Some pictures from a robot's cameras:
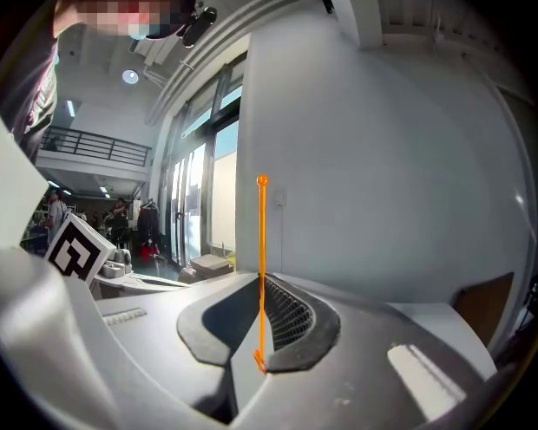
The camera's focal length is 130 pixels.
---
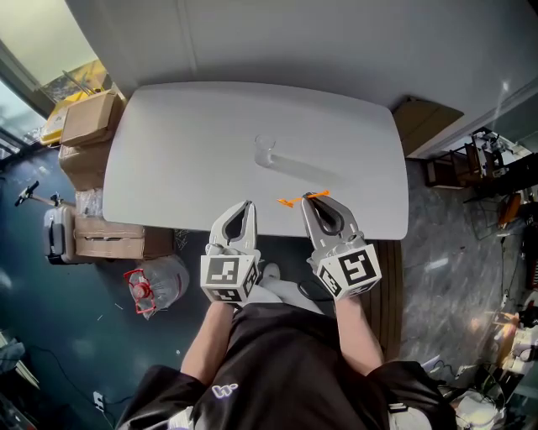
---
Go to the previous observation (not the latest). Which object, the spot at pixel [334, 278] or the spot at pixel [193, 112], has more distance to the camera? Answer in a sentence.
It would be the spot at pixel [193, 112].
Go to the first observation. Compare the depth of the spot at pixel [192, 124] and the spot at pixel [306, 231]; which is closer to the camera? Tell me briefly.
The spot at pixel [306, 231], I think.
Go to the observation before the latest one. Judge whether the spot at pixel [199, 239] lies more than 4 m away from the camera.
No
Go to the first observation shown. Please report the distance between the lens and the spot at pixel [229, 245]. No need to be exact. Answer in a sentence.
It's 1.5 m away.
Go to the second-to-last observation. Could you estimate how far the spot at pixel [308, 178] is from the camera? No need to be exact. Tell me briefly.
Looks like 0.7 m.
